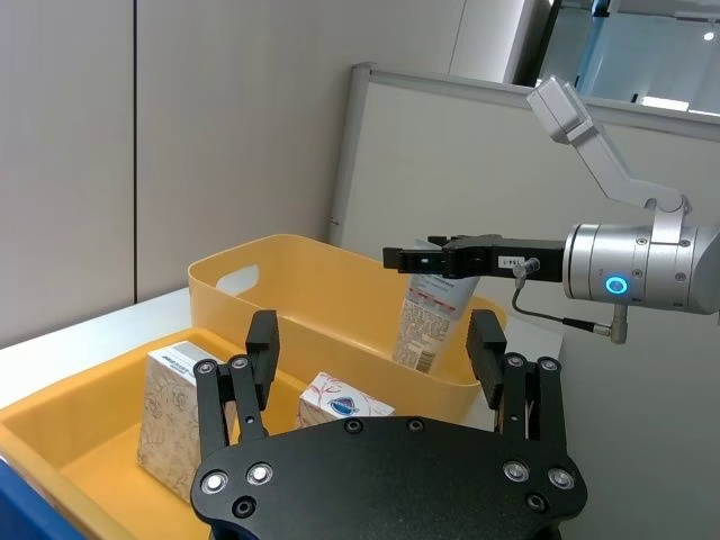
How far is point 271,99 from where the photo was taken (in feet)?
1.968

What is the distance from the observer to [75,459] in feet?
1.045

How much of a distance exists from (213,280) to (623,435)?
0.643 m

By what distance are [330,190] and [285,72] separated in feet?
0.868

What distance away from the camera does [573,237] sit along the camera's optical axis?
30.2 centimetres

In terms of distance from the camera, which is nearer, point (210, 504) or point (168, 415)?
point (210, 504)

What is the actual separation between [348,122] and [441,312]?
488 millimetres

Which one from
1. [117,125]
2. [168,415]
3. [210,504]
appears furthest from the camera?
[117,125]

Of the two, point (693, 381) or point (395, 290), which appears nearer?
point (395, 290)

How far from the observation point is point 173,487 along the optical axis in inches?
12.12

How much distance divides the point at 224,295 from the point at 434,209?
18.49 inches

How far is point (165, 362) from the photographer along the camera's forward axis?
0.282 metres

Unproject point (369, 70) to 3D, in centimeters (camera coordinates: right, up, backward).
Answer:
(1.7, 33.1, -72.8)

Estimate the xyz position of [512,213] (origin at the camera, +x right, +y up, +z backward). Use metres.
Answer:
(0.235, 0.088, -0.680)

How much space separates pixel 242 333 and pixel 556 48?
2458mm

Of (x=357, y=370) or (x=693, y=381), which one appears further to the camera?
(x=693, y=381)

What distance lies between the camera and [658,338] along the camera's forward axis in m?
0.617

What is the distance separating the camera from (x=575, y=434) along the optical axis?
70.9cm

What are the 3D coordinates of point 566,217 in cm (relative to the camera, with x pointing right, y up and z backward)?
(30.1, 7.7, -64.2)

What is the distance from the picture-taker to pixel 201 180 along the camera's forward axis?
54.7 centimetres

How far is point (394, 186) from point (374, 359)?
1.641 feet

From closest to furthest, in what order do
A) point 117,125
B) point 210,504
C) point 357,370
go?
point 210,504 → point 357,370 → point 117,125

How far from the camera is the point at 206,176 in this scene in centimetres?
55.2
